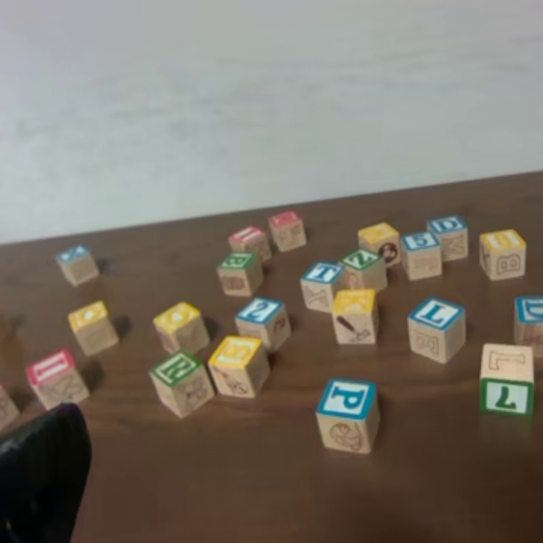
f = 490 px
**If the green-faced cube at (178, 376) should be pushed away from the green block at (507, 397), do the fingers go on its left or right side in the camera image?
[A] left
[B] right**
B

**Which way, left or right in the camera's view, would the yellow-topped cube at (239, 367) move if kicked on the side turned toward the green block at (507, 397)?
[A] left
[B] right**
A

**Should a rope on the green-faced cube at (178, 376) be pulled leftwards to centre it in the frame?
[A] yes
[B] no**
B

